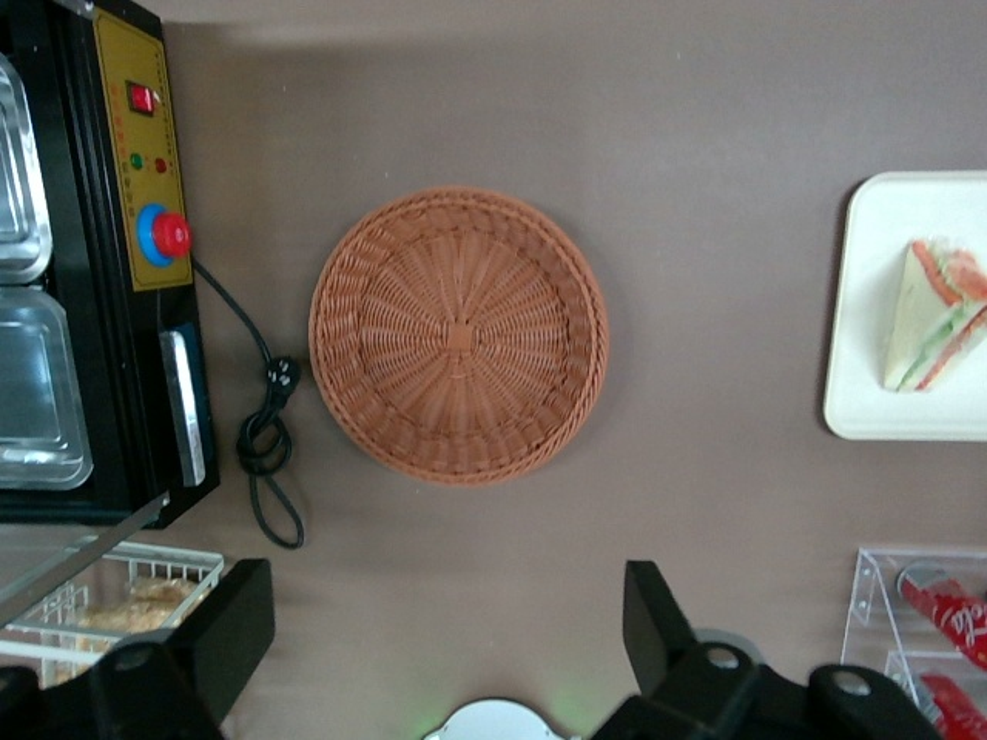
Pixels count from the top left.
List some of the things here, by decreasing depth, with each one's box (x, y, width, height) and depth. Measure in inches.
1. white wire basket: [0, 543, 225, 145], 27.6 in
2. clear plastic container: [840, 549, 147, 165], 26.8 in
3. bread: [56, 577, 143, 106], 26.7 in
4. round wicker basket: [308, 187, 300, 299], 24.3 in
5. red soda can: [898, 563, 89, 106], 23.9 in
6. clear plastic container: [0, 288, 93, 202], 22.9 in
7. white square plate: [824, 171, 163, 270], 22.7 in
8. sandwich: [884, 239, 103, 153], 20.4 in
9. black machine: [0, 0, 219, 527], 19.5 in

